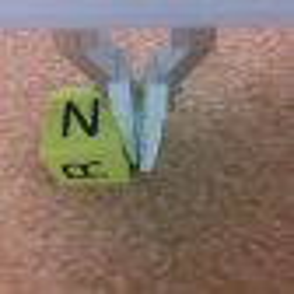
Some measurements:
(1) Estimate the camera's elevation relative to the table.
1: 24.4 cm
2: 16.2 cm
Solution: 2
